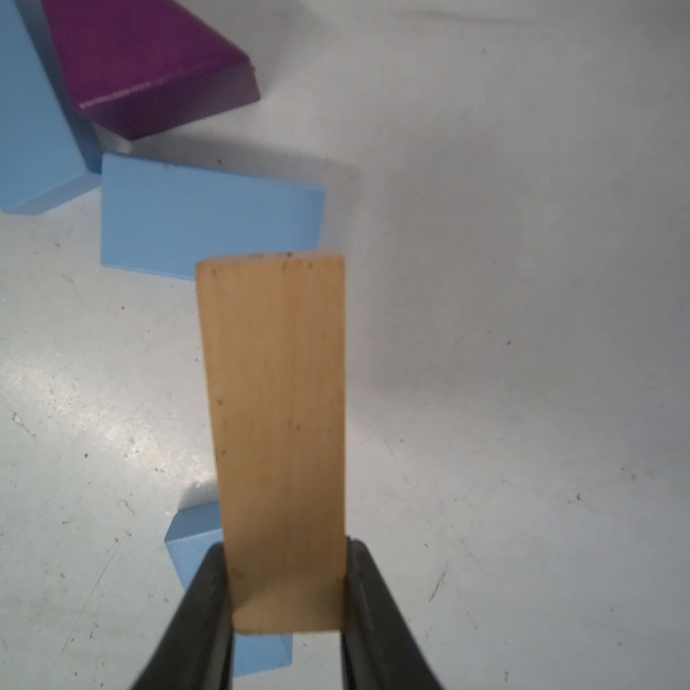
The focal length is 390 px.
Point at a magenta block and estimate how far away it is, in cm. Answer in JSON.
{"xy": [153, 73], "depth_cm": 8.6}
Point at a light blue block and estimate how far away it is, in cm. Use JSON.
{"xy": [34, 145], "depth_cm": 10.3}
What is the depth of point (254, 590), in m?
0.081
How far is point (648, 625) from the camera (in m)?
0.149
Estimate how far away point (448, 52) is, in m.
0.107
